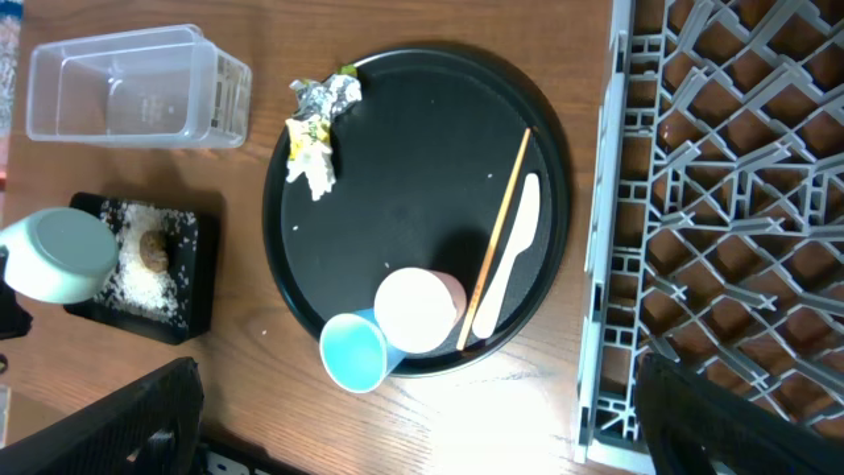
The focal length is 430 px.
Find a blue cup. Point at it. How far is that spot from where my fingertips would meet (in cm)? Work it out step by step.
Where the fingertips would meet: pixel (417, 393), depth: about 9.5 cm
Blue cup: pixel (361, 358), depth: about 42.5 cm
Forward = object depth - fingertip depth = 42.5 - 9.5 = 33.0 cm
Right of the fingertips: about -5.6 cm
Down from the fingertips: about 8.7 cm
Total distance = sqrt(forward^2 + right^2 + down^2) = sqrt(33.0^2 + (-5.6)^2 + 8.7^2) = 34.6 cm
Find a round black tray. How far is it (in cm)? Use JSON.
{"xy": [426, 139], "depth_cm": 47.7}
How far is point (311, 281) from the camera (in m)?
0.528
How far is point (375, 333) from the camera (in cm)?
39.8
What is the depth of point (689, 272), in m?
0.383
